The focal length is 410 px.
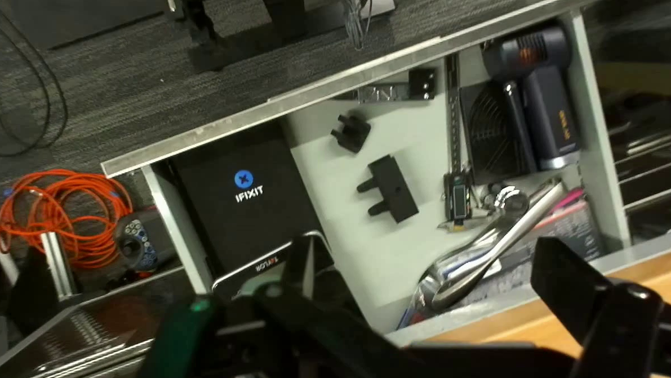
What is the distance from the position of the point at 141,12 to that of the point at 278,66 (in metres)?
0.415

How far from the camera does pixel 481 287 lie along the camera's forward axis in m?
0.513

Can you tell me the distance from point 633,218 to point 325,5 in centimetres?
92.0

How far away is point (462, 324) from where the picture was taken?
1.472 feet

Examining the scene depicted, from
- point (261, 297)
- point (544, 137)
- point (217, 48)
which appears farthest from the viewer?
point (217, 48)

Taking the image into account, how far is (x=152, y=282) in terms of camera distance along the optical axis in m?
1.166

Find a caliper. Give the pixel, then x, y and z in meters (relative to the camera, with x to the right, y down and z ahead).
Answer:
(459, 197), at (0.158, 0.011, 0.522)

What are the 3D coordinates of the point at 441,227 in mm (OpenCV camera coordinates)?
(141, 51, 544)

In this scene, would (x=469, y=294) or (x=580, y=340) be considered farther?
(x=469, y=294)

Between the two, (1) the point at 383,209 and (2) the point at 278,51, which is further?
(2) the point at 278,51

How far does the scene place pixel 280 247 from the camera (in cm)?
50.8

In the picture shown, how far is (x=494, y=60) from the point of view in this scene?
45.1cm

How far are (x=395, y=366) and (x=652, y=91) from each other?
952 millimetres

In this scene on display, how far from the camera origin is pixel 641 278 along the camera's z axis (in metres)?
0.408

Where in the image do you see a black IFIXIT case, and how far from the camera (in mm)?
(244, 207), 505 mm

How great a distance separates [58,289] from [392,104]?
1242 millimetres

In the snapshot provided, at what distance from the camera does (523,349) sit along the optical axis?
0.307 feet

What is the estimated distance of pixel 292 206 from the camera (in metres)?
0.512

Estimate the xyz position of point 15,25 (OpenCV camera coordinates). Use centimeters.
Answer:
(-92.0, -47.0, 122.0)
